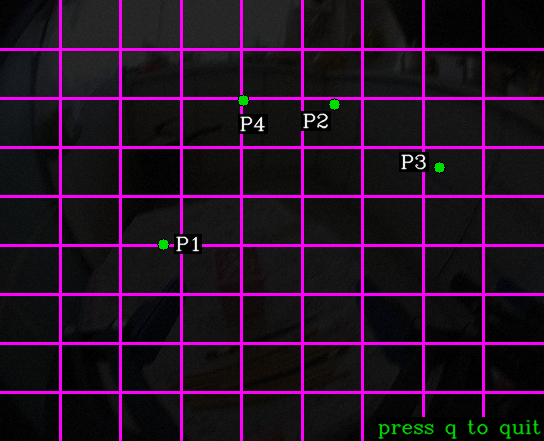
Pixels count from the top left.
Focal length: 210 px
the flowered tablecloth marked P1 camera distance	46.1 centimeters.
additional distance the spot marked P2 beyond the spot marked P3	55.1 centimeters.
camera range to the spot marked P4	108.1 centimeters.
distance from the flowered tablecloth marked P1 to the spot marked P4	99.6 centimeters.
